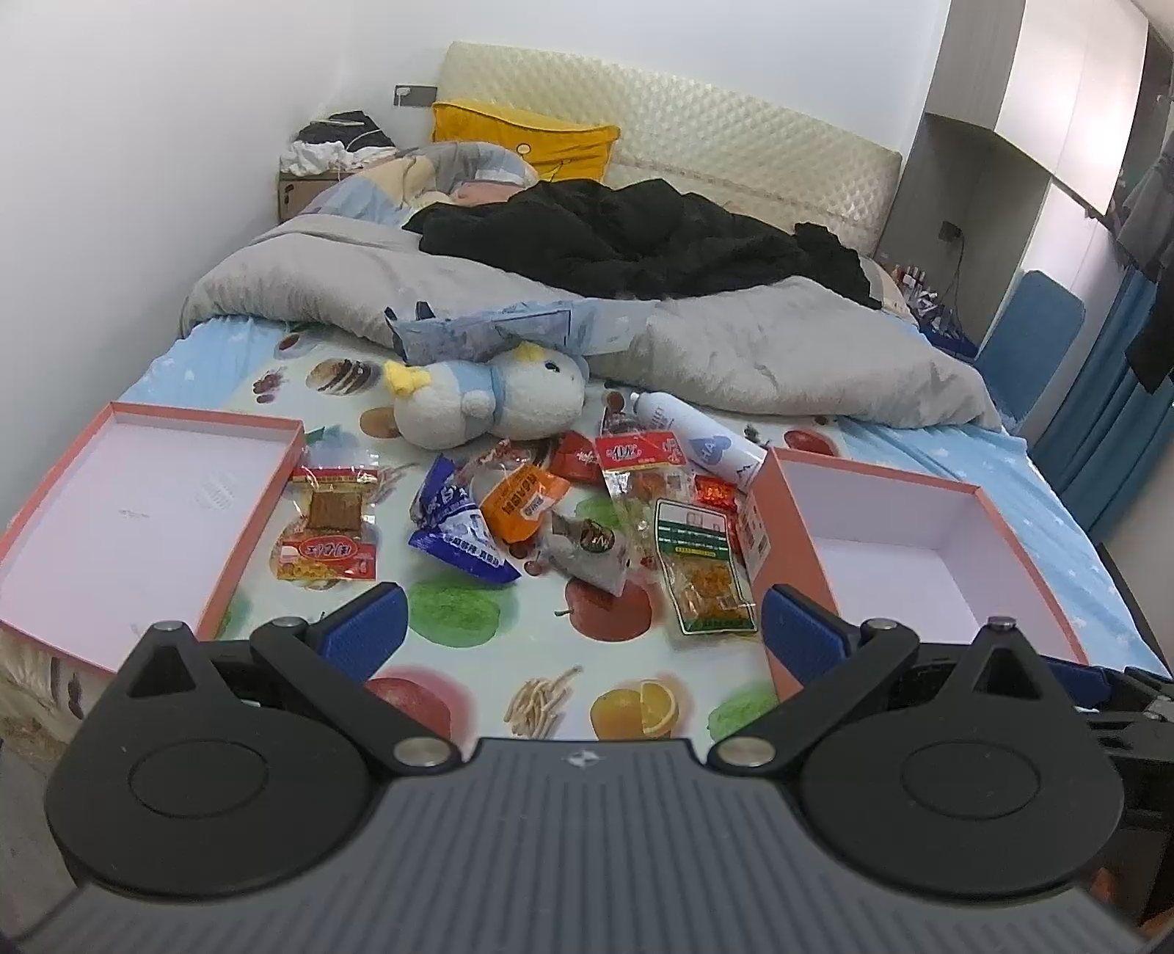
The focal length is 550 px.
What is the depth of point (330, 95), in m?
1.64
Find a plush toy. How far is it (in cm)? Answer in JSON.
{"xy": [527, 392], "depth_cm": 60.8}
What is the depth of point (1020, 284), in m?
1.51
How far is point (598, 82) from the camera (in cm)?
162.5
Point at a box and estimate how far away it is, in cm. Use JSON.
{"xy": [144, 525], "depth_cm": 42.7}
